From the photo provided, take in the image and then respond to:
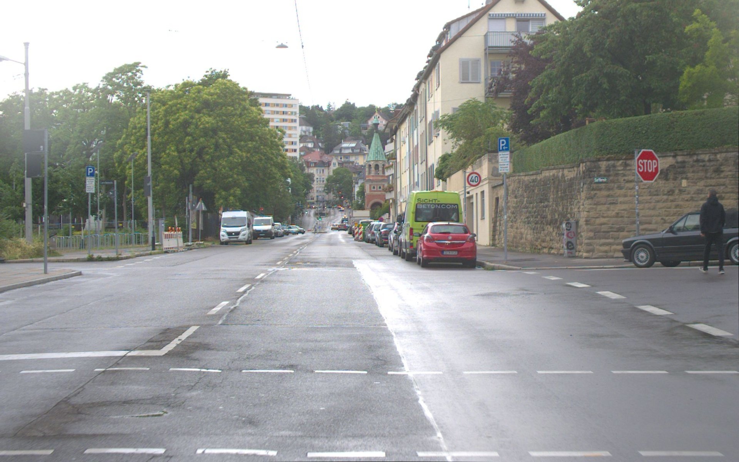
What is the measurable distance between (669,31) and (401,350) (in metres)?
29.0

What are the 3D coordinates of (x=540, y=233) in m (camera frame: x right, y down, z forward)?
(6.69, 0.27, 50.85)

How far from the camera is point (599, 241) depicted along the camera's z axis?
130 feet

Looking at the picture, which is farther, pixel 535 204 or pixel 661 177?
pixel 535 204

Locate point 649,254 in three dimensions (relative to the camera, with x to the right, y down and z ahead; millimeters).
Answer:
(7007, 693, 32661)

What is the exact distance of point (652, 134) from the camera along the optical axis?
38874 mm

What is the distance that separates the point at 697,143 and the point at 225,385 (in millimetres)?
28429

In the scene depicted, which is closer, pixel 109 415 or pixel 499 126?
pixel 109 415

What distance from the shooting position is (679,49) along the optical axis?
145 feet

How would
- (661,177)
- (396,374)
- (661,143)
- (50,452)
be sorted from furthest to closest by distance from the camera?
(661,143), (661,177), (396,374), (50,452)

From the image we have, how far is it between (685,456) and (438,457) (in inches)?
64.5

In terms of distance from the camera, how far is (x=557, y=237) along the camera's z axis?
4698cm

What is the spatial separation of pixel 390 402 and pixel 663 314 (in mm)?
9626

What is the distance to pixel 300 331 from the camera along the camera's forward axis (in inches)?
673

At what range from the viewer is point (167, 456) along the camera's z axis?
840cm

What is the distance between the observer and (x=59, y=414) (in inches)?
394

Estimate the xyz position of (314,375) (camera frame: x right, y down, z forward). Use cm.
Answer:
(-50, 141, 1255)

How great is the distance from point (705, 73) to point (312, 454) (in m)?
32.1

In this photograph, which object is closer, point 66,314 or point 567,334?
point 567,334

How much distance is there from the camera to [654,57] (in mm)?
41793

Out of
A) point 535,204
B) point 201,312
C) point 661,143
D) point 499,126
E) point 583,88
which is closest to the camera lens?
point 201,312

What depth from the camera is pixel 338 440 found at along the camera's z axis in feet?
29.7

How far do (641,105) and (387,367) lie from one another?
1164 inches
